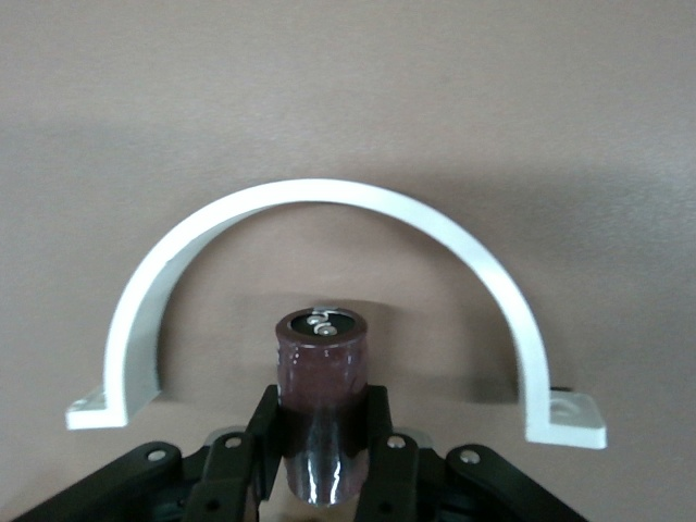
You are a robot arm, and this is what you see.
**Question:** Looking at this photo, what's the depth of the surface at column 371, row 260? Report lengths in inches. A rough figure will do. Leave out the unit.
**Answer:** 6

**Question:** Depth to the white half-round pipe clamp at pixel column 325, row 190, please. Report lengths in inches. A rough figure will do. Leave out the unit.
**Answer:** 5

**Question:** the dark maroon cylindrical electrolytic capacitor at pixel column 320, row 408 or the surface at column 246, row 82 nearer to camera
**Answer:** dark maroon cylindrical electrolytic capacitor at pixel column 320, row 408

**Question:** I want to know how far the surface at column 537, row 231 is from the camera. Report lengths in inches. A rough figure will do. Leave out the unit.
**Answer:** 6

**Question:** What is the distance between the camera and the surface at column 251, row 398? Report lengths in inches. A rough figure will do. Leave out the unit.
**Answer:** 7

